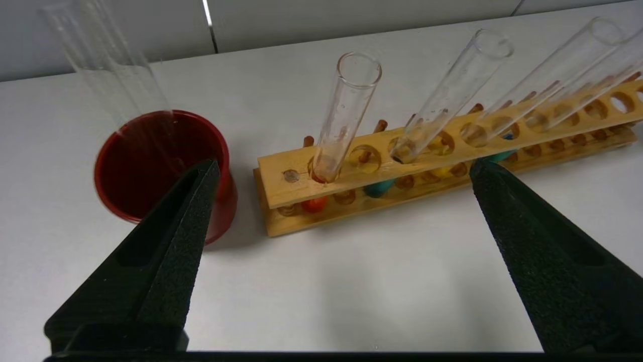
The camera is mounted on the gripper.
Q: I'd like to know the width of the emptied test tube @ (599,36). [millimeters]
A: 18 millimetres.
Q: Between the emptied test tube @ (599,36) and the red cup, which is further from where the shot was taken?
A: The red cup.
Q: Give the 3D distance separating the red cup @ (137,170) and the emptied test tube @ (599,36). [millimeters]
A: 280 millimetres.
